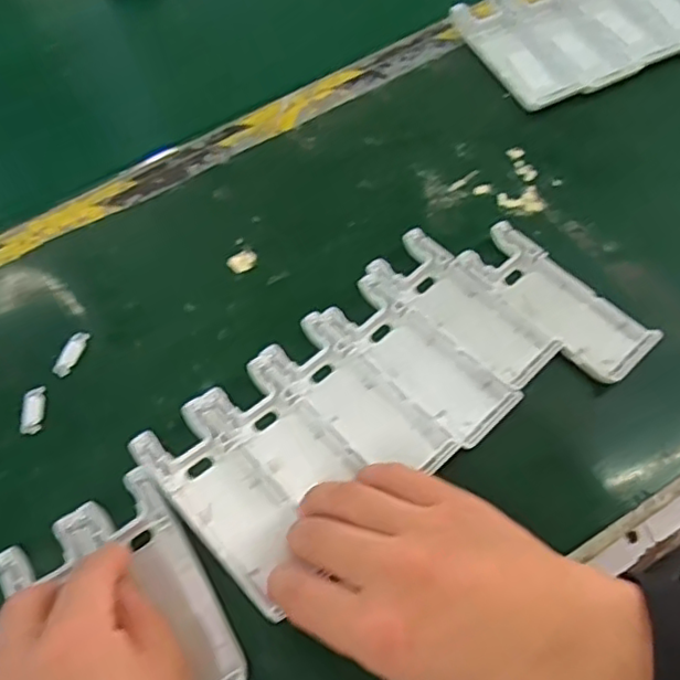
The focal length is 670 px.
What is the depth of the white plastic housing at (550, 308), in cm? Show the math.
Edges: (467, 251), (633, 369)
Actual span: about 10.9 cm
Span in the image = sqrt((633 - 467)^2 + (369 - 251)^2) = 204 px
Depth = focal length * actual span / span in the image = 670 * 10.9 / 204 = 35.8 cm
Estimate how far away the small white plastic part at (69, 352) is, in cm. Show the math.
Edges: (85, 332), (58, 377)
Actual span: about 2.8 cm
Span in the image = sqrt((85 - 58)^2 + (377 - 332)^2) = 52 px
Depth = focal length * actual span / span in the image = 670 * 2.8 / 52 = 36.1 cm
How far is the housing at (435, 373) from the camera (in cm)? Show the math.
Edges: (361, 280), (506, 414)
Actual span: about 10.2 cm
Span in the image = sqrt((506 - 361)^2 + (414 - 280)^2) = 197 px
Depth = focal length * actual span / span in the image = 670 * 10.2 / 197 = 34.7 cm
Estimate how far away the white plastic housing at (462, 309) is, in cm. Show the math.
Edges: (378, 259), (538, 372)
Actual span: about 10.5 cm
Span in the image = sqrt((538 - 378)^2 + (372 - 259)^2) = 196 px
Depth = focal length * actual span / span in the image = 670 * 10.5 / 196 = 35.9 cm
